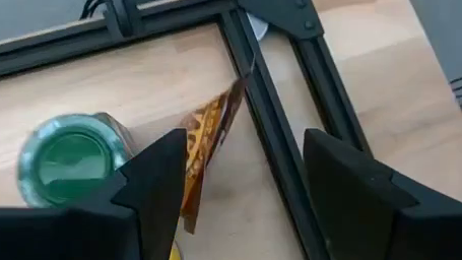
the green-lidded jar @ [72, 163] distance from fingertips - 0.079 m
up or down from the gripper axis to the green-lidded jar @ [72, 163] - down
